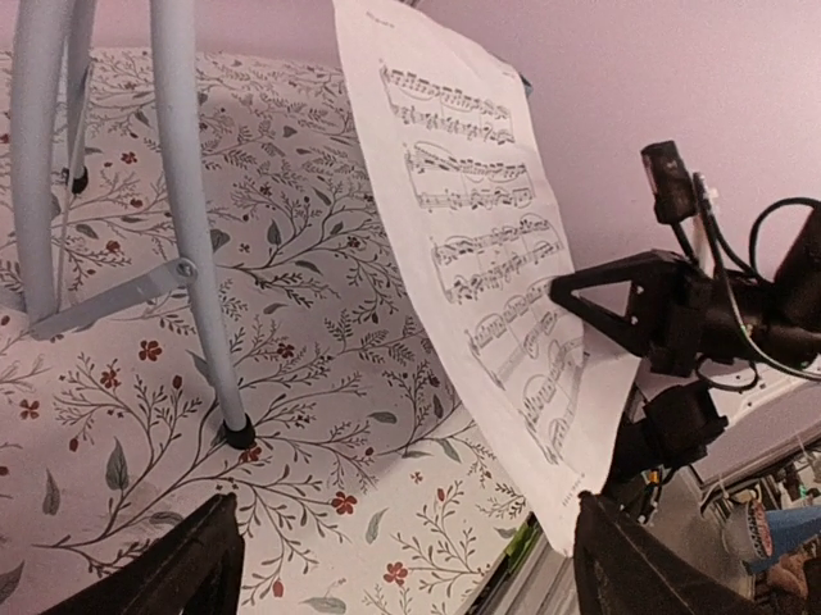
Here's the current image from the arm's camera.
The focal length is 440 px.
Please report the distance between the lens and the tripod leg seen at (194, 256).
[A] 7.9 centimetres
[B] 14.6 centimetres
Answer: [B]
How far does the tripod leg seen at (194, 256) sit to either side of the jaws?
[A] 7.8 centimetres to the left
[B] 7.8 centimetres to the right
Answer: [A]
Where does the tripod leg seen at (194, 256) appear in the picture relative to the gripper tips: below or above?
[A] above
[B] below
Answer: [A]
